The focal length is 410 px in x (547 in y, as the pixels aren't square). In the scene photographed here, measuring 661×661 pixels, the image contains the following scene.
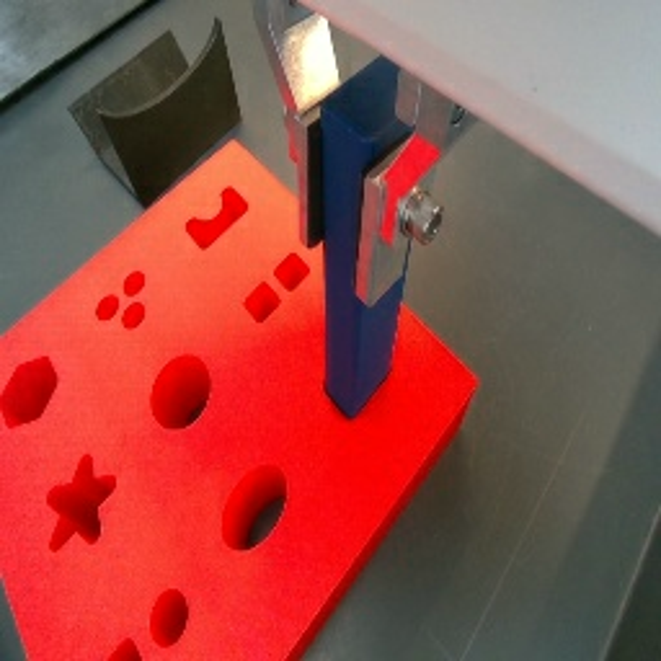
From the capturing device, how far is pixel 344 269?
0.500 feet

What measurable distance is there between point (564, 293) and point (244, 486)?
0.810 ft

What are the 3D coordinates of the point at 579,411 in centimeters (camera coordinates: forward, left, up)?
(25.8, -16.5, -3.8)

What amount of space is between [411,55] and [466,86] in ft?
0.040

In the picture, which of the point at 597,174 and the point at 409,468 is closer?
the point at 597,174

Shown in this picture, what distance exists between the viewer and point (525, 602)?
0.218m

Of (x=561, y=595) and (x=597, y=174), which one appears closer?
(x=597, y=174)

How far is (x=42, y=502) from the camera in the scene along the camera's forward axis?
21.3cm

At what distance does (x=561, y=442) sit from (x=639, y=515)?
0.155 feet

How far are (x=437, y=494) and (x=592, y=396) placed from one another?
11.5 centimetres

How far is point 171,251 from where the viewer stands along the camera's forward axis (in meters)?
0.275

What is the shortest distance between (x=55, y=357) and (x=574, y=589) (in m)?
0.319

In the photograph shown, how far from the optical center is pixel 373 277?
134 millimetres

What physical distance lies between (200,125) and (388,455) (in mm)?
295

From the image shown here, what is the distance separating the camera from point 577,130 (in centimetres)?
6.2

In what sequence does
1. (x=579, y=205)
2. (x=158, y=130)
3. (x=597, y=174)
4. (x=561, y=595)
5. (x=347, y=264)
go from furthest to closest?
(x=158, y=130)
(x=579, y=205)
(x=561, y=595)
(x=347, y=264)
(x=597, y=174)

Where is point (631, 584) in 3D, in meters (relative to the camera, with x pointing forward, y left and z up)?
(0.217, -0.167, -0.102)

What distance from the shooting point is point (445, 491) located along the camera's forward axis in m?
0.245

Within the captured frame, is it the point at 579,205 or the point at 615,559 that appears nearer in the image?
the point at 615,559

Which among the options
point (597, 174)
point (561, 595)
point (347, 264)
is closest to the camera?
point (597, 174)

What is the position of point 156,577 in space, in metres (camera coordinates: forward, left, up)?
(0.193, 0.080, -0.088)

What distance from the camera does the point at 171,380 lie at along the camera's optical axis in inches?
9.69

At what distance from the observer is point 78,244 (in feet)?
1.170
